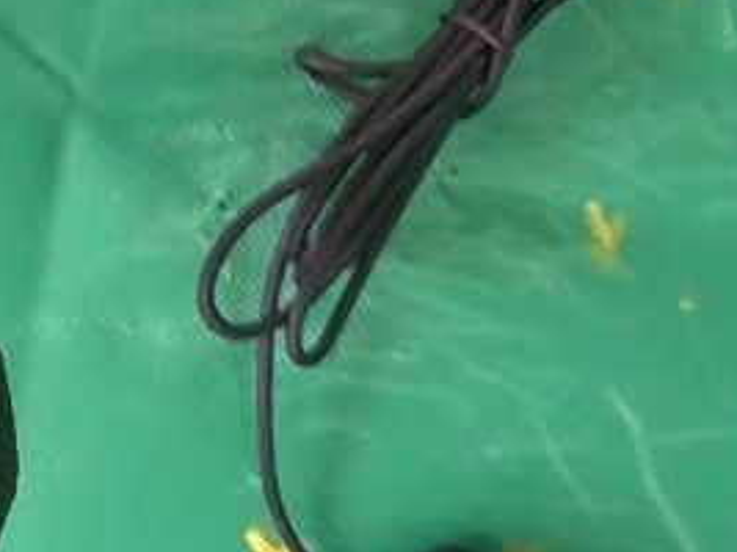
How far off is the point at (652,498) from whoever took this picture?
A: 29 cm
B: 8 cm
C: 15 cm
A: 29 cm
Find the real distance, not the image one, between the point at (652,498) and the point at (365,429).
A: 11 cm
B: 7 cm
C: 26 cm
D: 17 cm
B: 7 cm
Work out how far the point at (266,492) is from the camera's viewpoint.
A: 26 cm
B: 46 cm
A: 26 cm
what is distance of the point at (153,498) to the camera
A: 17 cm
B: 26 cm
C: 39 cm
D: 58 cm
B: 26 cm
